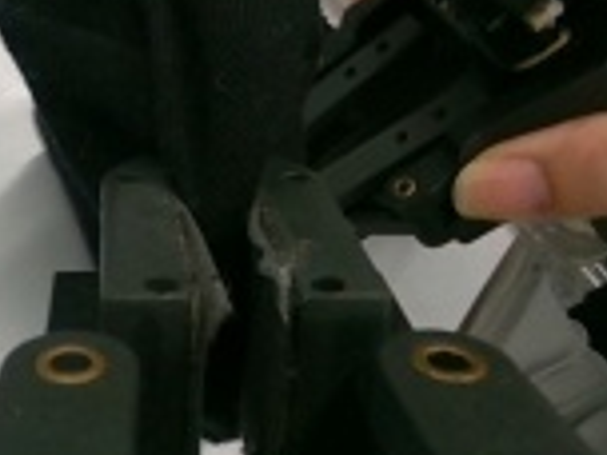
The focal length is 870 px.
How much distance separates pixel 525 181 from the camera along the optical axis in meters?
0.189

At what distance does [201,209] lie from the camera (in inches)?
3.81

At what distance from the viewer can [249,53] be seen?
9.9 cm

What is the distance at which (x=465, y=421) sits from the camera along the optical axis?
6.6 cm

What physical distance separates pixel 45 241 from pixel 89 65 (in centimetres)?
13.9

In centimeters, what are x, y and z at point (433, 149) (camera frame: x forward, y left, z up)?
(20.2, -2.8, 1.8)

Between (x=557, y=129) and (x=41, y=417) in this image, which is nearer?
(x=41, y=417)

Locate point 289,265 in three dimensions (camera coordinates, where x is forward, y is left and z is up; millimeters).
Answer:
(83, 2, -4)

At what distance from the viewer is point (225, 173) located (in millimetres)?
98

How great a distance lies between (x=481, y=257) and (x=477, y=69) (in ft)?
0.478

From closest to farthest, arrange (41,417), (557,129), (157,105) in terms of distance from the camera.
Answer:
1. (41,417)
2. (157,105)
3. (557,129)

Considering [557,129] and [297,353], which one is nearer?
[297,353]

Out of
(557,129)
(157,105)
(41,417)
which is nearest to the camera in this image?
(41,417)

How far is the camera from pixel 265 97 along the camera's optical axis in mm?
100

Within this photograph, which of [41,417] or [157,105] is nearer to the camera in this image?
[41,417]

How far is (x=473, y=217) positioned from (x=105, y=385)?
0.476 ft

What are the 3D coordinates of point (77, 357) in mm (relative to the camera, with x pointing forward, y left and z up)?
(70, 18, -11)

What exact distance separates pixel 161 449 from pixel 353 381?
0.019 m

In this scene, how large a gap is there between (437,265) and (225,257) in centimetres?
23.0

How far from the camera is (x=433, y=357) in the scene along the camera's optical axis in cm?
7.3

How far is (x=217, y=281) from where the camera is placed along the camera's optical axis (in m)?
0.093

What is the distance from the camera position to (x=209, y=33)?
0.097 m

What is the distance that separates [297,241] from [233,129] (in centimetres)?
1.8
